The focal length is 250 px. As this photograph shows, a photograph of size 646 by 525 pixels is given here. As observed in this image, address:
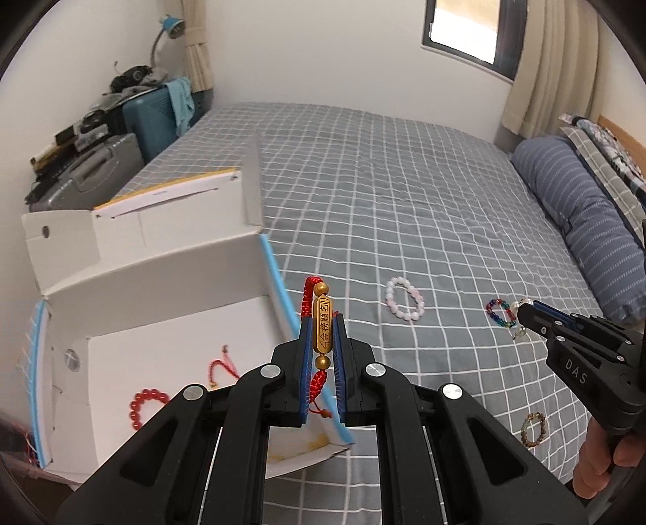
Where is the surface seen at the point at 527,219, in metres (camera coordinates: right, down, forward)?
(0.702, -0.158, 0.618)

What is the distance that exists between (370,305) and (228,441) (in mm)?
329

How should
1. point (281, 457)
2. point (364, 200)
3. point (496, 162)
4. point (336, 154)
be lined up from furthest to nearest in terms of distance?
1. point (496, 162)
2. point (336, 154)
3. point (364, 200)
4. point (281, 457)

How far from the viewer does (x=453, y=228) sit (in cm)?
52.7

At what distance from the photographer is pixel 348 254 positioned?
43.1cm

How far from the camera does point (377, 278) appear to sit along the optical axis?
39.8 cm

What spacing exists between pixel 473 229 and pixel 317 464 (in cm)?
59.1

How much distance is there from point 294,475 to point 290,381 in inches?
9.08

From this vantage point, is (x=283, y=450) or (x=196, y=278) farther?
(x=196, y=278)

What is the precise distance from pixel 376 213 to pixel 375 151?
376mm

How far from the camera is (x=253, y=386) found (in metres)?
0.065

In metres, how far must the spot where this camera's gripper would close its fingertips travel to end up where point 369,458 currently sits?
0.209

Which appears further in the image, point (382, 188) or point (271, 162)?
point (271, 162)

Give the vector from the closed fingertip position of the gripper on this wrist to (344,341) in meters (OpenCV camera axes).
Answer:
(0.010, -0.005, -0.036)

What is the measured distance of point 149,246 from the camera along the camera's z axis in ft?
1.339

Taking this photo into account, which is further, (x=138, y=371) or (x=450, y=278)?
(x=450, y=278)

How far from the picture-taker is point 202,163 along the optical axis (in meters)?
0.669

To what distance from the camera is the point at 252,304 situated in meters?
0.341

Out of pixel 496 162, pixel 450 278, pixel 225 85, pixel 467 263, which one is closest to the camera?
pixel 450 278

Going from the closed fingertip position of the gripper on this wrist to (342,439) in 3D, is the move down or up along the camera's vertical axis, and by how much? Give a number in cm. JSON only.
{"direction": "down", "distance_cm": 8.9}

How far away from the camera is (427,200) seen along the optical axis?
0.597m

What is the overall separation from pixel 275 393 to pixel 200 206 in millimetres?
455

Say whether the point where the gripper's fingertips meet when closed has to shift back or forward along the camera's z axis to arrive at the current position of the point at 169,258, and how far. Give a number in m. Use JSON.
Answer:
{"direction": "forward", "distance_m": 0.108}

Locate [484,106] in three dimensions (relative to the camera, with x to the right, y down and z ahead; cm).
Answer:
(78.7, -76.3, 81.5)

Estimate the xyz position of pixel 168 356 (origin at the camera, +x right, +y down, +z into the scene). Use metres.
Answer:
(-0.203, 0.122, 0.271)

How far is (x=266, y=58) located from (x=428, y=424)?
1.273 m

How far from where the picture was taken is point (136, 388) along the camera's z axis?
23.1cm
